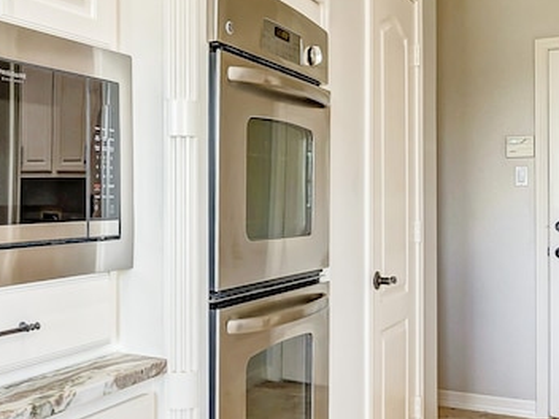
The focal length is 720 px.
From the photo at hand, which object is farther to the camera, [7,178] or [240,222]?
[240,222]

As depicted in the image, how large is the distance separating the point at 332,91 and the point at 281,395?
98 cm

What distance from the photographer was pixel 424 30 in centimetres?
339

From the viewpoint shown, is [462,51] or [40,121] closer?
[40,121]

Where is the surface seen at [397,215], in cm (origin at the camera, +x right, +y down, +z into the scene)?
(47, 2, 298)

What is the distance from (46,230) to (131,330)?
1.03ft

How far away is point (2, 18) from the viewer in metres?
1.14

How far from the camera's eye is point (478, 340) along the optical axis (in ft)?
14.8

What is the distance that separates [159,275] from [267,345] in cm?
39

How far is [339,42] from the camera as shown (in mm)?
2353

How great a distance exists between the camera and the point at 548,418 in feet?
14.2

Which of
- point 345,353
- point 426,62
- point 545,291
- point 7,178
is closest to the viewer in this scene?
point 7,178

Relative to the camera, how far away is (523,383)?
4.42m

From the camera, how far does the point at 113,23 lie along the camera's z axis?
4.65 ft

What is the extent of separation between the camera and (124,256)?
55.7 inches

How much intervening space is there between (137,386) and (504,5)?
374 cm

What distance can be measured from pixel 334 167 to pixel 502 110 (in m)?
2.44

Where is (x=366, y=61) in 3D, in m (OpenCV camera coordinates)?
(0.31, -0.53, 2.60)

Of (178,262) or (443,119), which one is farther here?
(443,119)

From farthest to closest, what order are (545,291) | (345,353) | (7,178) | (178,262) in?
(545,291) > (345,353) > (178,262) > (7,178)

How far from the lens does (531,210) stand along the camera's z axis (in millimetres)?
4368

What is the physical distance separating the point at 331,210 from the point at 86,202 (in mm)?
1076

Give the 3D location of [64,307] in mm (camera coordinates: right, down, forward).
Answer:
(-396, 180, 1300)
